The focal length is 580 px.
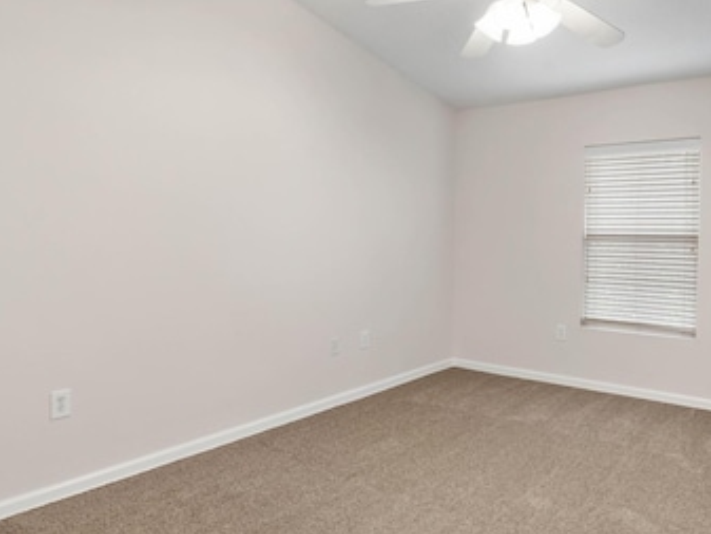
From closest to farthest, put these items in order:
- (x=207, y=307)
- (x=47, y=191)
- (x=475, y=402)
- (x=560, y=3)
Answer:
(x=560, y=3) < (x=47, y=191) < (x=207, y=307) < (x=475, y=402)

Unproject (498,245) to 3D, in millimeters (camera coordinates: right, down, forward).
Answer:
(1215, -179, 4724)

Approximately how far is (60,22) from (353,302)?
7.51 feet

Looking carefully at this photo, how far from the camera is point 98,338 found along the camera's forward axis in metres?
2.89

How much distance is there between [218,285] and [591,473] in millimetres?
2162

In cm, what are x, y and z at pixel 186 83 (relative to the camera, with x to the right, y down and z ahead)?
(-83, -94, 313)

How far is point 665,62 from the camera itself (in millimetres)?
3400

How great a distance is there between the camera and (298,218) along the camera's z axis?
12.2 feet

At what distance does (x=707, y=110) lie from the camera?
3.56 metres

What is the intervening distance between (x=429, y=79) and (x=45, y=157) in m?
2.69

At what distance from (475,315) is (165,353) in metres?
2.65

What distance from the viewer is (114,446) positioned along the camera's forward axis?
2.97 m

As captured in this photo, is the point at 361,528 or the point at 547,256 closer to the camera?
the point at 361,528

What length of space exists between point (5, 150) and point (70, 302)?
68 centimetres

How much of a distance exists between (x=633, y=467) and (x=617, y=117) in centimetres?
248

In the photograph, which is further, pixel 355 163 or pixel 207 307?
pixel 355 163

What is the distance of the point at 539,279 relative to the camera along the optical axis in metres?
4.49

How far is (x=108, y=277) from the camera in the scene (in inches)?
114

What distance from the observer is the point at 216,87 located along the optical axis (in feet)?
10.7

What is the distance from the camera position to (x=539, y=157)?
14.5ft

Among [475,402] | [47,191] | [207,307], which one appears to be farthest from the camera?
[475,402]

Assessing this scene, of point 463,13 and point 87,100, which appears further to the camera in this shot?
point 463,13

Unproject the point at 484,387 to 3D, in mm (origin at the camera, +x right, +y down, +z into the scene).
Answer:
(995, 904, 4342)
